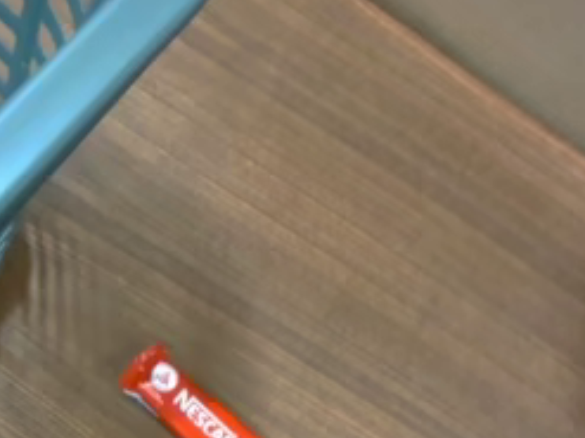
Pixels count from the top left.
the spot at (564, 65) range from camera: 21.1 inches
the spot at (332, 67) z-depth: 21.1 inches
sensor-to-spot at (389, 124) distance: 21.1 inches
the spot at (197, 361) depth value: 17.0 inches
